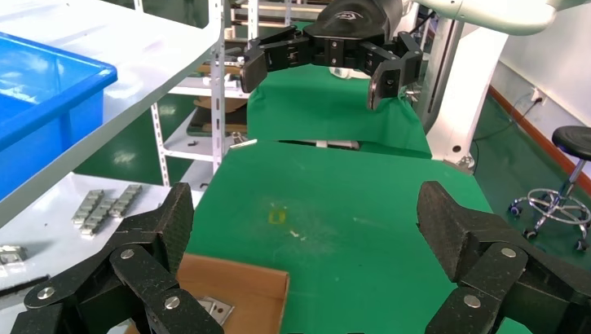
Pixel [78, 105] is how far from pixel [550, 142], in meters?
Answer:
3.3 meters
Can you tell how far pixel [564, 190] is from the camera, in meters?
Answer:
2.0 meters
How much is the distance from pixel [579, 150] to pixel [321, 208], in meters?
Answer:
1.7 meters
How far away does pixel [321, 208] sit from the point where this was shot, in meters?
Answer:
0.7 meters
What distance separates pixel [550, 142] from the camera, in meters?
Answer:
2.8 meters
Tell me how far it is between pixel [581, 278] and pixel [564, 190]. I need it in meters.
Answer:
2.4 meters
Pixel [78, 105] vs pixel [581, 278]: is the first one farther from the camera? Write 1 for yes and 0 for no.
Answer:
1
